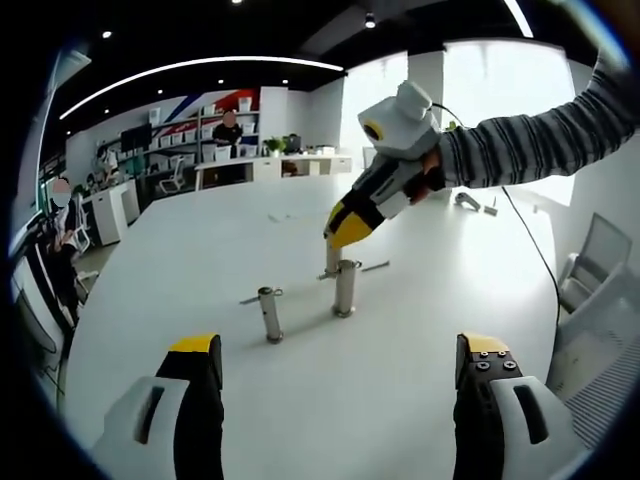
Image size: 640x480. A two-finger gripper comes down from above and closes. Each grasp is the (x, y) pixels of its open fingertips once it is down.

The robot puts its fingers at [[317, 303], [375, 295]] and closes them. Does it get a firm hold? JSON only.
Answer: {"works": false, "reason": "slips"}

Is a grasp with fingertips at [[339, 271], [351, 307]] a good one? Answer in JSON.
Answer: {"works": true}

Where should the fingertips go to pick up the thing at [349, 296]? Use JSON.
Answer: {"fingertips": [[313, 291], [367, 283]]}

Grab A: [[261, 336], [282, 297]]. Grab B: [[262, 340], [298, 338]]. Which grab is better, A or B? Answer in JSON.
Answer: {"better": "A", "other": "misses"}

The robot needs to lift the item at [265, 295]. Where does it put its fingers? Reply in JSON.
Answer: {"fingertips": [[248, 315], [296, 318]]}

